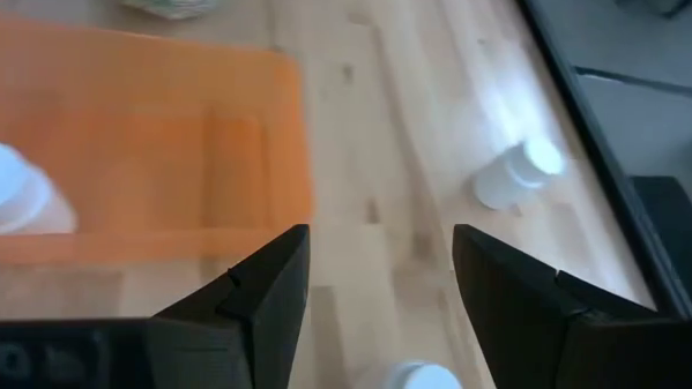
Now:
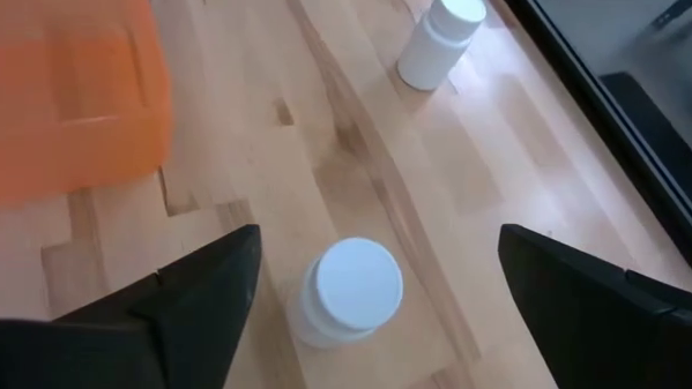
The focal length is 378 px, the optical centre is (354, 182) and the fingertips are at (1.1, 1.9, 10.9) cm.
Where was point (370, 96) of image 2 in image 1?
[446, 207]
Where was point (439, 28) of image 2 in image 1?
[520, 172]
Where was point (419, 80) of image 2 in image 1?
[491, 201]
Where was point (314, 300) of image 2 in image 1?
out of view
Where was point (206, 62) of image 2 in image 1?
[317, 156]
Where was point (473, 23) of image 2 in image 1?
[549, 174]
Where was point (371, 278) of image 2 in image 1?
out of view
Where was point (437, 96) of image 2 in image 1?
[502, 215]
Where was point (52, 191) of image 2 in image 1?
[190, 253]
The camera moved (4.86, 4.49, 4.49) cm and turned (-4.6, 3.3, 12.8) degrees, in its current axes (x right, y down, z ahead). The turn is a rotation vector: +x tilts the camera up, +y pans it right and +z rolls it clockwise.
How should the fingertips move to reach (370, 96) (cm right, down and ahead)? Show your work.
Match in image 1: (446, 207)
Lens distortion: small
Without the rotation = (446, 207) rotated by (4.6, -3.3, -12.8) degrees = (423, 158)
Parallax in y = 158 - 96 = 62 px
Pixels from centre = 158 - 182 = -24 px
Depth = (focal length * move down - pixels from centre * move ahead) / parallax = (378 * 4.49 - (-24) * 4.49) / 62 = (1697.22 - (-107.76)) / 62 = 1804.98 / 62 = 29.1 cm
Right of the camera = (x - centre x) * depth / focal length = (370 - 354) * 29.1 / 378 = 1.2 cm
Down from the camera = (y - centre y) * depth / focal length = (96 - 182) * 29.1 / 378 = -6.6 cm
Offset = (right, down, depth) - fingertips = (1.2, -6.6, 29.1) - (1.1, 1.9, 10.9) = (0.1, -8.5, 18.2) cm
Between the fingers? no
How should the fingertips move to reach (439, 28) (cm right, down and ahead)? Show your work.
Match in image 1: (520, 172)
Lens distortion: small
Without the rotation = (520, 172) rotated by (4.6, -3.3, -12.8) degrees = (487, 109)
Parallax in y = 109 - 28 = 81 px
Pixels from centre = 109 - 182 = -73 px
Depth = (focal length * move down - pixels from centre * move ahead) / parallax = (378 * 4.49 - (-73) * 4.49) / 81 = (1697.22 - (-327.77)) / 81 = 2024.99 / 81 = 25.0 cm
Right of the camera = (x - centre x) * depth / focal length = (439 - 354) * 25.0 / 378 = 5.6 cm
Down from the camera = (y - centre y) * depth / focal length = (28 - 182) * 25.0 / 378 = -10.2 cm
Offset = (right, down, depth) - fingertips = (5.6, -10.2, 25.0) - (1.1, 1.9, 10.9) = (4.5, -12.1, 14.1) cm
Between the fingers? no
